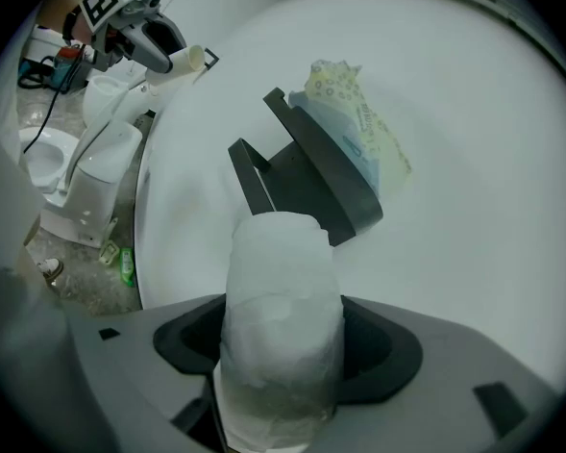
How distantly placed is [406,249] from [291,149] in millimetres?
209

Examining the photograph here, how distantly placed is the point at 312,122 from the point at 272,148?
0.157m

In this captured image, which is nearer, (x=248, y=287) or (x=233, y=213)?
(x=248, y=287)

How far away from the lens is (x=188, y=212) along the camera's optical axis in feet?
1.136

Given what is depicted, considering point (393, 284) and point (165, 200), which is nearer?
point (393, 284)

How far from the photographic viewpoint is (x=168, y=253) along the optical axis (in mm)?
393

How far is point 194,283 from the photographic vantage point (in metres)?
0.308

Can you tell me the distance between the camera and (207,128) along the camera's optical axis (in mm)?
365

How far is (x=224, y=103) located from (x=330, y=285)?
0.528 m

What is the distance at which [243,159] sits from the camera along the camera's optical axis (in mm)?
147

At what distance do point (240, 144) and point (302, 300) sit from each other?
0.170 metres

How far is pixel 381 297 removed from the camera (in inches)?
5.60

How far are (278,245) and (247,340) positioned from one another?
0.048 metres

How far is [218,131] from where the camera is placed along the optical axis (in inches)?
12.93

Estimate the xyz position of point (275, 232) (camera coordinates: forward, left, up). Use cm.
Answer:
(7.9, 0.4, -0.3)

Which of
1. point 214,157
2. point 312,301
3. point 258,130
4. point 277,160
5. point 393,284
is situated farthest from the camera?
point 214,157

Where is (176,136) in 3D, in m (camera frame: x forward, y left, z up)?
(0.499, 0.479, 0.404)

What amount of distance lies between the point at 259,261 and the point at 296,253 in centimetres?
1.9

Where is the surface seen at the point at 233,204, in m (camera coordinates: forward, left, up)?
(0.265, 0.093, 0.042)

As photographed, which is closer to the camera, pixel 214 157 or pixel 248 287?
pixel 248 287

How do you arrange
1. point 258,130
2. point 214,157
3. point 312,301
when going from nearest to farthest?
point 312,301, point 258,130, point 214,157

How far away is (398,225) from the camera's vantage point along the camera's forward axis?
0.141 meters

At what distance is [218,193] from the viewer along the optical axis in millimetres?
291
